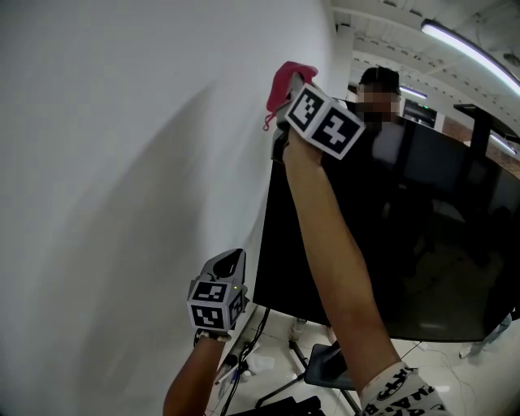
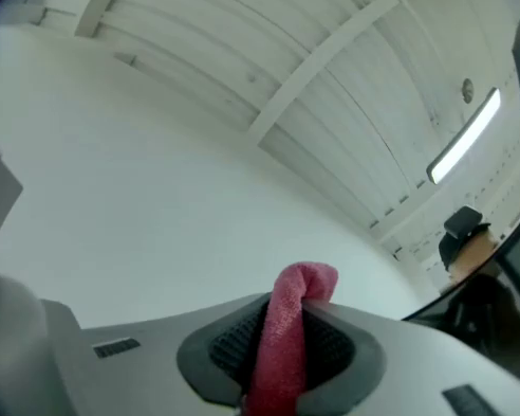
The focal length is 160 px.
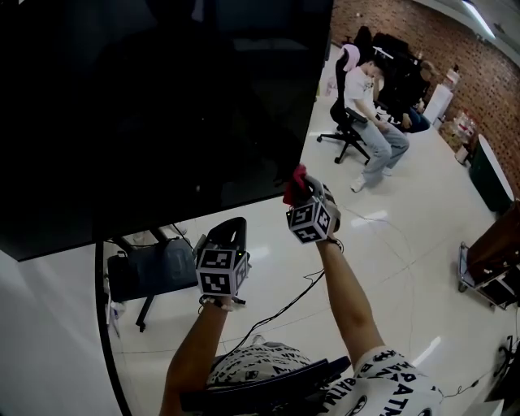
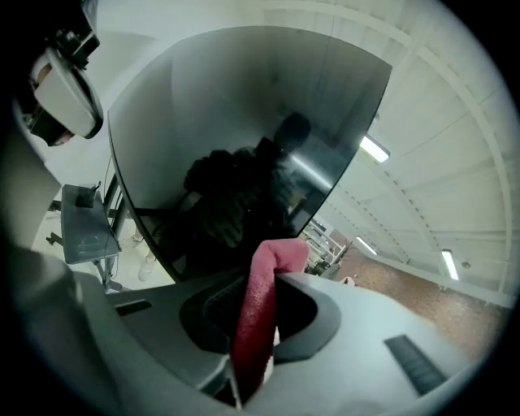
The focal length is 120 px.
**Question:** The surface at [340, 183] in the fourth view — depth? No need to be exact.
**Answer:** 2722 millimeters

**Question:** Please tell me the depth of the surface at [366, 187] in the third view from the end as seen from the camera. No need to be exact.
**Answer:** 1285 millimeters

